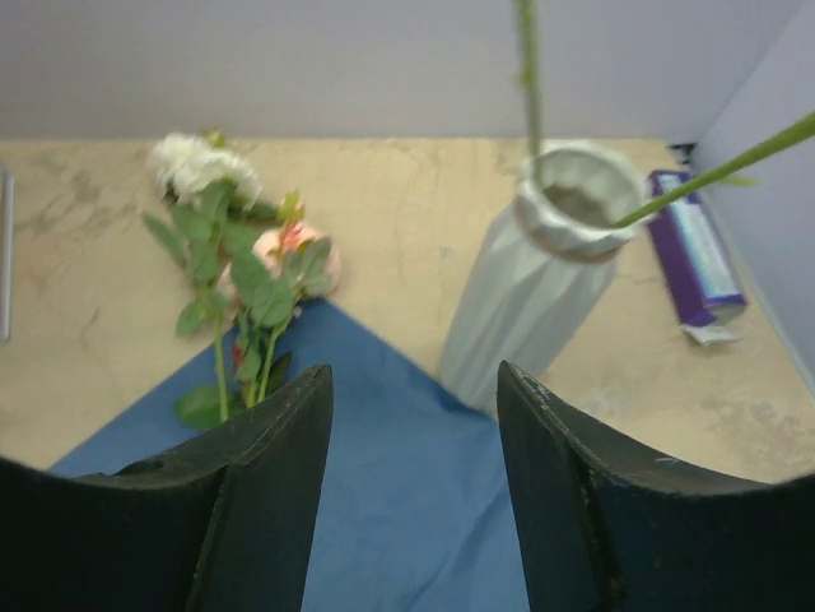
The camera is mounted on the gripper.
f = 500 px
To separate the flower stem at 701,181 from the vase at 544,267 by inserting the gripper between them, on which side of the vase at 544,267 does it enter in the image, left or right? right
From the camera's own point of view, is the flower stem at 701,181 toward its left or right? right
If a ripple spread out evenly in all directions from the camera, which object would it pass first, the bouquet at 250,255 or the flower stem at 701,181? the flower stem
